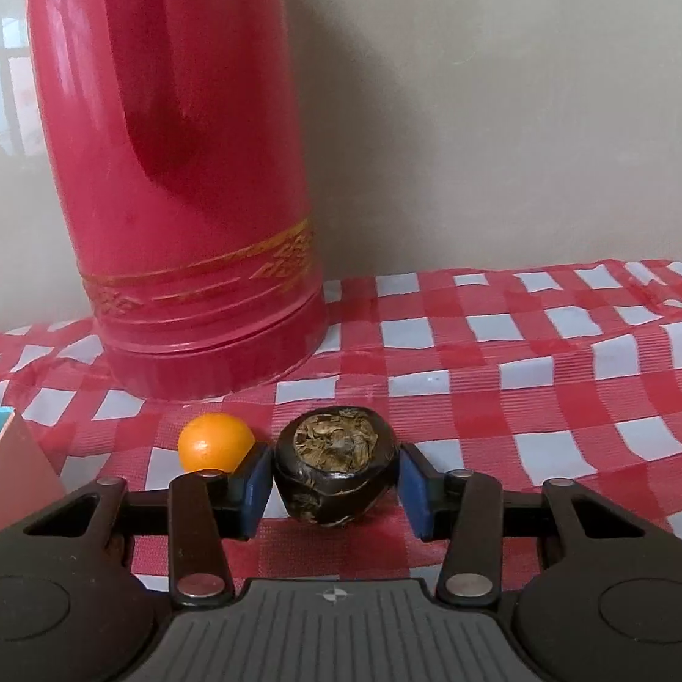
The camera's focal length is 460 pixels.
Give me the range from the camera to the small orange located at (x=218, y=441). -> Roughly 0.178 meters.
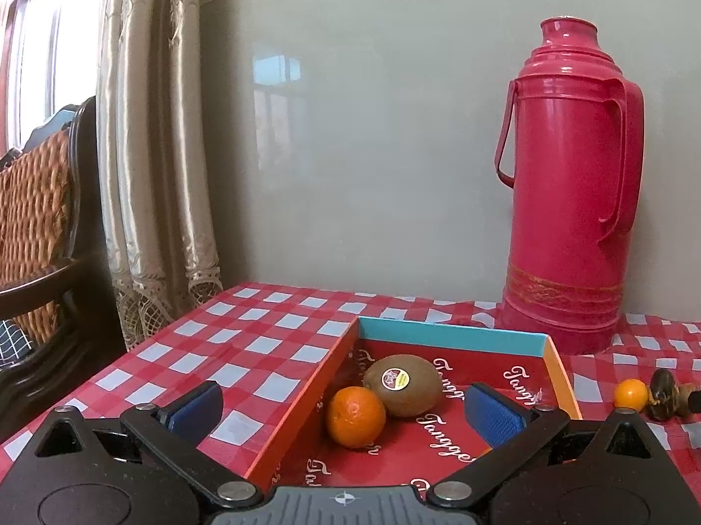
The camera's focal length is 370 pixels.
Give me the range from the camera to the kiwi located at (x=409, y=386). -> Roughly 0.253 meters.
